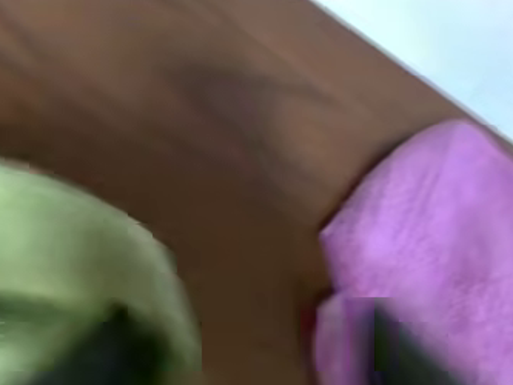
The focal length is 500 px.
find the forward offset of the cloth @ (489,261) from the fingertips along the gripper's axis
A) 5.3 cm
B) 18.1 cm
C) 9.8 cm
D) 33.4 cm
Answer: B
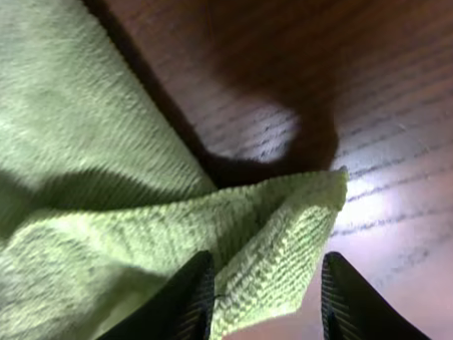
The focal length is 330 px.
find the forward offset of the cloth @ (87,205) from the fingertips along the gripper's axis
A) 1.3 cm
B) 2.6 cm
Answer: B
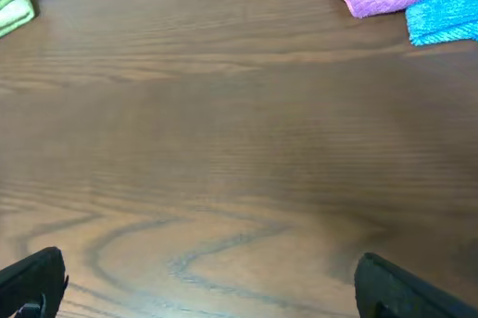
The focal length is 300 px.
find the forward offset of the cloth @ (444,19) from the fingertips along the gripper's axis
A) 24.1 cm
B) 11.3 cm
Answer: A
